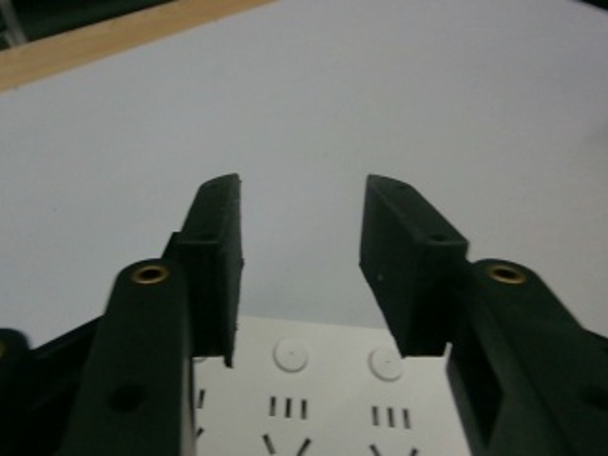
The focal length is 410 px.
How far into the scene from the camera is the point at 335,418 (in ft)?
0.558

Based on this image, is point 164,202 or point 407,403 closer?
point 407,403

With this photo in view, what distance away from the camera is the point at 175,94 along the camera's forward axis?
342 millimetres

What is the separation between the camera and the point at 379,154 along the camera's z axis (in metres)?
0.317

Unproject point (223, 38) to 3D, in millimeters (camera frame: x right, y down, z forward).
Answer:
(-81, -188, 404)

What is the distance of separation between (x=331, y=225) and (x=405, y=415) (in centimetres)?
12.6

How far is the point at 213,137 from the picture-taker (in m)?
0.311

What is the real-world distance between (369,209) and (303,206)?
175mm

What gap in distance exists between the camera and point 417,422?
173 millimetres

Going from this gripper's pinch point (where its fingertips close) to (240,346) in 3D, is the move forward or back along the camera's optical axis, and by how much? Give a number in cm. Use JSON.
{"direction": "forward", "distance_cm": 7.6}

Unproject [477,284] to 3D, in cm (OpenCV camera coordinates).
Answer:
(3.1, 1.0, 7.6)

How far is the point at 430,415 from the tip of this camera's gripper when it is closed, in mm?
120

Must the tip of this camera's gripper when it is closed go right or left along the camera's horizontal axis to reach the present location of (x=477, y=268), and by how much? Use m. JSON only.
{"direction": "right", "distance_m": 0.036}

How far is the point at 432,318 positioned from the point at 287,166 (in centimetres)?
22.6

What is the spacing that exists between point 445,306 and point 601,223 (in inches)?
10.80

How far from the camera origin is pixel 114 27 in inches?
15.80

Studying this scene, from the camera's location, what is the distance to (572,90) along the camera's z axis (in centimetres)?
40.2

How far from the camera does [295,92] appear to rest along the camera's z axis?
0.358m

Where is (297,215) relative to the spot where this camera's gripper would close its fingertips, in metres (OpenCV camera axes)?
(-0.002, -0.004, 0.163)

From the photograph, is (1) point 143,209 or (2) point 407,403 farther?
(1) point 143,209

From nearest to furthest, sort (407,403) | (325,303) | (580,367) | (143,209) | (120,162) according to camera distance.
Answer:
(580,367)
(407,403)
(325,303)
(143,209)
(120,162)

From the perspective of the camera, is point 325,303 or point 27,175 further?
point 27,175

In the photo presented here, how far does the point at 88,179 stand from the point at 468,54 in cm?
37.7

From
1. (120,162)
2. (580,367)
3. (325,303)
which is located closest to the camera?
(580,367)

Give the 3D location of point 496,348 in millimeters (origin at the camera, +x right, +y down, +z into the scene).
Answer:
(29, 18, 64)

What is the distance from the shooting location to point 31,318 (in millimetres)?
207

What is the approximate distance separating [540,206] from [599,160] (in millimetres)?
85
